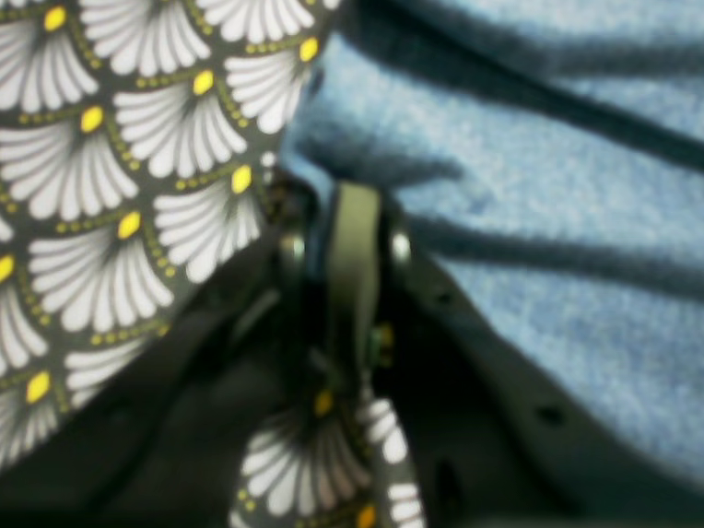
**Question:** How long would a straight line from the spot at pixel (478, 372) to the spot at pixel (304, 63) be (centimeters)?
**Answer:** ~9 cm.

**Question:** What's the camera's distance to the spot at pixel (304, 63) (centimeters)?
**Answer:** ~13 cm.

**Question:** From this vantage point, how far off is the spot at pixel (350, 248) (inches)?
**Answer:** ~4 in.

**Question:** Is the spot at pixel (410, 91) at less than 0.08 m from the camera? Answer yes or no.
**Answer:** No.

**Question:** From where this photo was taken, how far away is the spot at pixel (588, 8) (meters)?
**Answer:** ~0.13 m.

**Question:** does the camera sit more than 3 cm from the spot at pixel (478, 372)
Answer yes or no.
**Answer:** Yes.

